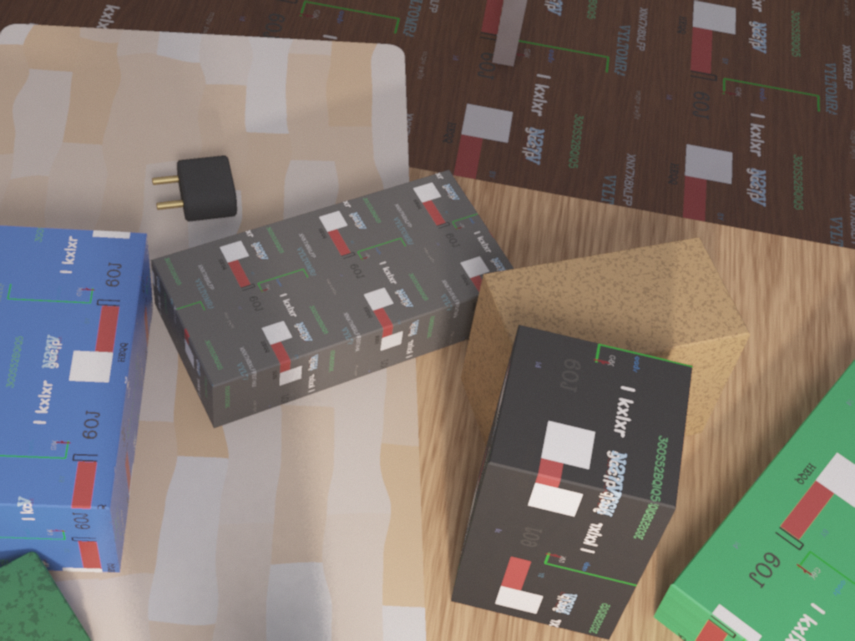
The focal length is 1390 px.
farther from camera: pixel <85, 569> or pixel <459, 345>? Tell me briefly.
=> I think pixel <459, 345>.
how far away is the box at <326, 295> from the camera in this shot
Tell me briefly.
=> It's 72.2 cm away.
What distance is the plug at <202, 189> from the camera at? Tell me briefly.
=> 78.0 cm.
In terms of depth, which comes first from the camera: pixel <644, 420> or pixel <577, 126>? Tell me briefly.
=> Should be pixel <644, 420>.
From the camera's point of view, is pixel <837, 568> more than 100 cm away? (Y/N)
=> N
